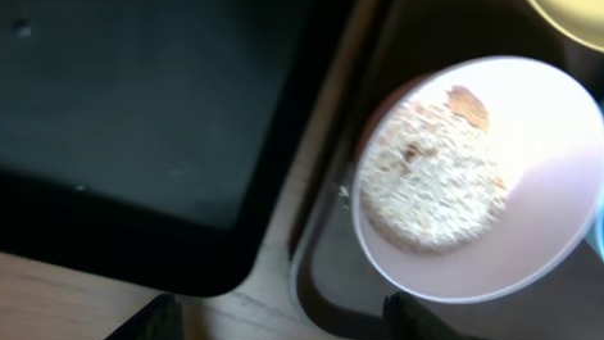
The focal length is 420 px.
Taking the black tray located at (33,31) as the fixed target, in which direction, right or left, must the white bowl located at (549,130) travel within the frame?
left
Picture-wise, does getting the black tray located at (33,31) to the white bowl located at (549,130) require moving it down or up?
down
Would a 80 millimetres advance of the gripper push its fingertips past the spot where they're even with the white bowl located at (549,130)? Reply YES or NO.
NO
